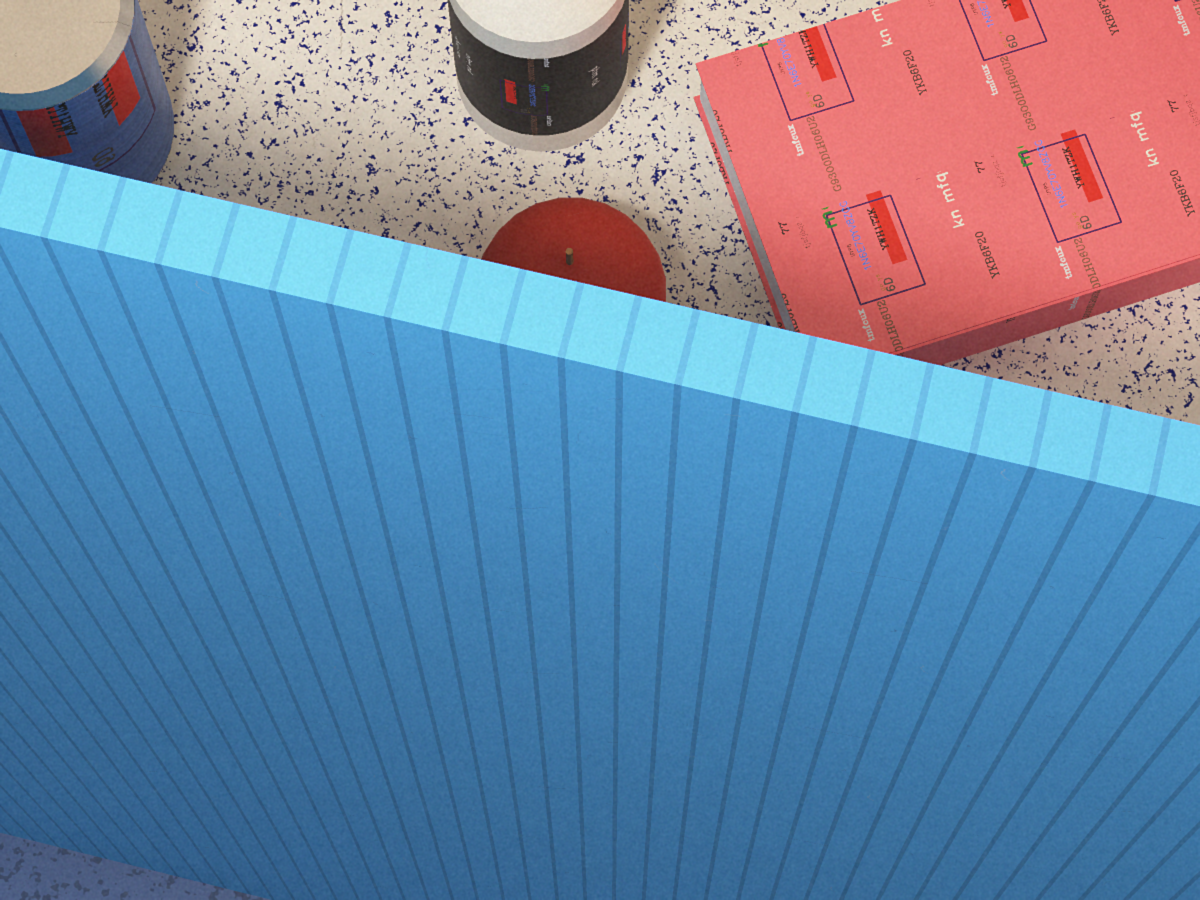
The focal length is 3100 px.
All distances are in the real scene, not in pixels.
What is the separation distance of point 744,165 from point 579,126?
0.214 feet

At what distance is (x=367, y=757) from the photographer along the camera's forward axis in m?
1.316

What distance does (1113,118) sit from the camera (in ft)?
3.671

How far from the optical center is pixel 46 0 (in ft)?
3.435

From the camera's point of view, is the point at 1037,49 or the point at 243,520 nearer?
the point at 243,520

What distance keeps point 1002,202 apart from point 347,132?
9.58 inches

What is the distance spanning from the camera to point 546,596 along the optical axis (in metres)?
0.980

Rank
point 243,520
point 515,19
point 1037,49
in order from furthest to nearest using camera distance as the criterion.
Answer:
point 1037,49
point 515,19
point 243,520

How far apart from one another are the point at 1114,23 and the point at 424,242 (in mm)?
264

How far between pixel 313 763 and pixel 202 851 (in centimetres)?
36.0

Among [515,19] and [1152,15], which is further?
[1152,15]

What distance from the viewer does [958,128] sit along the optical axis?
44.01 inches

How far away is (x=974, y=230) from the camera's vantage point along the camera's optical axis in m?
1.106

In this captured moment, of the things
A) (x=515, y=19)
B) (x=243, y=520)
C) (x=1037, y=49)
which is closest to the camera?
(x=243, y=520)

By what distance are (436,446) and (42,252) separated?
0.131m

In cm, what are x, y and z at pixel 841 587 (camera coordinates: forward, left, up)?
(88.7, -6.9, -3.9)

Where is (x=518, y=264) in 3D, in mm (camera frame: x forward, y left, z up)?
(1073, 28, 64)

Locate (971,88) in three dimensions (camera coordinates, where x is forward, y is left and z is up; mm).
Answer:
(1123, -134, 131)

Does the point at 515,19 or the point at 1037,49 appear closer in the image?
the point at 515,19

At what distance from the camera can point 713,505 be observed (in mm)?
842

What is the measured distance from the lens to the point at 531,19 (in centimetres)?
105.3

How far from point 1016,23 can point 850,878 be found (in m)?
0.383

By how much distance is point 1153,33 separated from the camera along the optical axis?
1.129m
